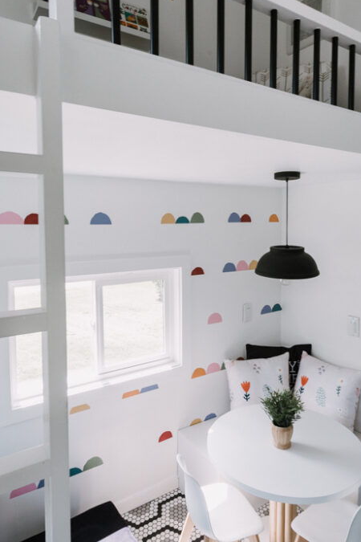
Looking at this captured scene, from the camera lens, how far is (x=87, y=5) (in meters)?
1.92

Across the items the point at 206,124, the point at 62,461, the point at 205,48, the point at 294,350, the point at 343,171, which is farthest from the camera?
the point at 294,350

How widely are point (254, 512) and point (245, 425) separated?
0.41 m

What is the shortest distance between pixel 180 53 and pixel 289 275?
1638mm

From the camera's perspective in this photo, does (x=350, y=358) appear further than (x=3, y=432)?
Yes

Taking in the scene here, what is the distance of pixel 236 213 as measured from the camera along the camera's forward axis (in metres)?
2.91

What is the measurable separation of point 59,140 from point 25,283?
4.87 ft

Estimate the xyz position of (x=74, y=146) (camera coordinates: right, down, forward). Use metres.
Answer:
(-0.37, -0.44, 1.35)

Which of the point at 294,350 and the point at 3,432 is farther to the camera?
the point at 294,350

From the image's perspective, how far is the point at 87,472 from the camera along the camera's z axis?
2.50 metres

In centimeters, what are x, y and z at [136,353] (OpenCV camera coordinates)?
(-29, 55, 272)

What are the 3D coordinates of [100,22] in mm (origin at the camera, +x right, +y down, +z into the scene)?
(-409, -1280, 1906)

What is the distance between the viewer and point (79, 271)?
2.27 metres

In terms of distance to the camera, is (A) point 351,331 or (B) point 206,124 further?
(A) point 351,331

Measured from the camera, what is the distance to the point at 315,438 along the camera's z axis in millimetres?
2177

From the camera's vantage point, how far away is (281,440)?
6.68ft

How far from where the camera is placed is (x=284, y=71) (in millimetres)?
2196

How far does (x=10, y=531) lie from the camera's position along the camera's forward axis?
89.5 inches

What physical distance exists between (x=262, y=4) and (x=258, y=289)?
220 cm

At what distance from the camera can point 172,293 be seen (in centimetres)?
276

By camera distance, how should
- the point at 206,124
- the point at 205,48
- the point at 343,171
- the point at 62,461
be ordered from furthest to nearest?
the point at 205,48, the point at 343,171, the point at 206,124, the point at 62,461

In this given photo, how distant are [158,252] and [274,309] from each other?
1261 mm

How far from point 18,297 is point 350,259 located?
218cm
